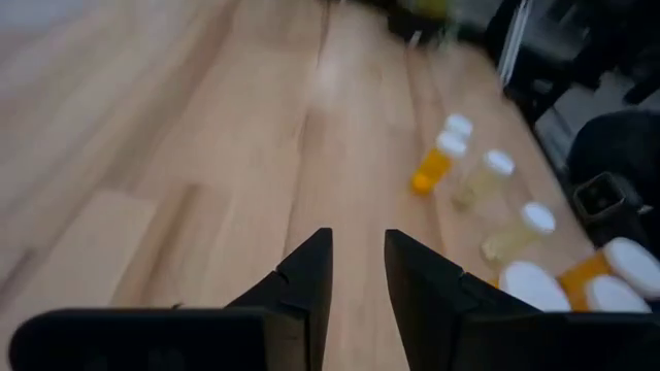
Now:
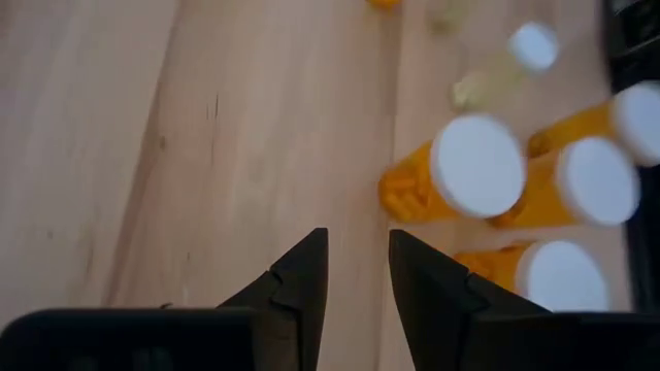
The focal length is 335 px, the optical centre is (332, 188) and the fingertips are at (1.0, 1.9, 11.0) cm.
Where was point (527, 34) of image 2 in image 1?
[531, 210]
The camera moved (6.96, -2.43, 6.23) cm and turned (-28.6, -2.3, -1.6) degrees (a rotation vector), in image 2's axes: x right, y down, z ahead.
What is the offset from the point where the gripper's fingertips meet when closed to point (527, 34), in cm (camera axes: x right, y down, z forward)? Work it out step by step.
In image 1: (531, 210)
Lens distortion: small
Corrected for the turn = (531, 210) rotated by (28.6, 2.3, 1.6) degrees = (572, 38)
Shift in x = 572 - 527 = 45 px
Pixels from centre = 572 - 332 = 240 px
Depth = (focal length * move right - pixels from centre * move ahead) / shift = (335 * 6.96 - 240 * 6.23) / 45 = (2331.6 - 1495.2) / 45 = 836.4 / 45 = 18.6 cm
Right of the camera ≈ 11.0 cm
Down from the camera ≈ -8.7 cm
Offset = (right, down, depth) - fingertips = (11.0, -8.7, 18.6) - (1.0, 1.9, 11.0) = (10.0, -10.6, 7.6) cm
Is that point where the fingertips would close? no
